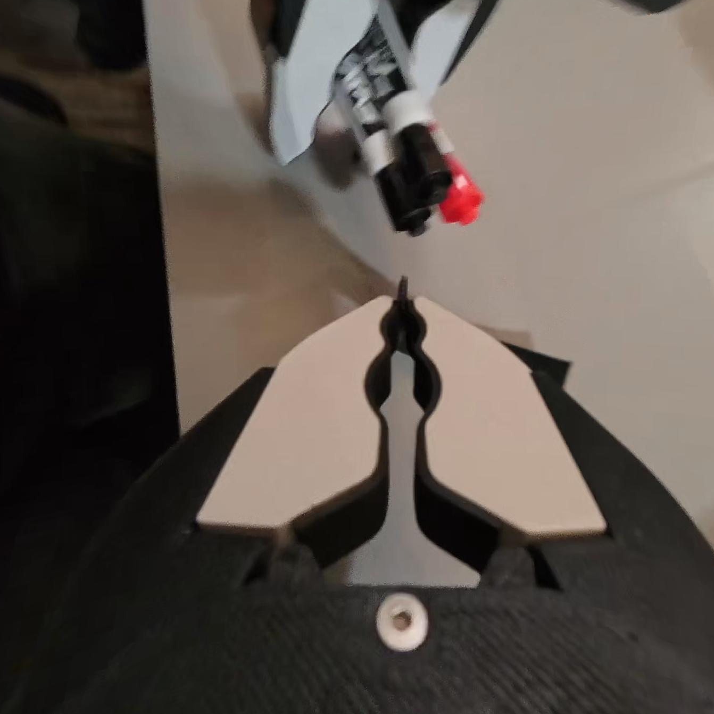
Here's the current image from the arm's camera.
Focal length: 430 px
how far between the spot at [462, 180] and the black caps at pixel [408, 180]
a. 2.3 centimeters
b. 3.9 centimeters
a. 2.3 centimeters

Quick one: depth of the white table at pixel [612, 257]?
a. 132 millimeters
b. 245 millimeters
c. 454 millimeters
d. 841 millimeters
b. 245 millimeters

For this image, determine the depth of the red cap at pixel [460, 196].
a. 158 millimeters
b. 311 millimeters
a. 158 millimeters

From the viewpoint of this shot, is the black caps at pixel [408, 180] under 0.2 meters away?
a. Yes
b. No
a. Yes

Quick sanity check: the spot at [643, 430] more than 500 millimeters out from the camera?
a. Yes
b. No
b. No

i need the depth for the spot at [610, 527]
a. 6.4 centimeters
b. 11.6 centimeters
a. 6.4 centimeters

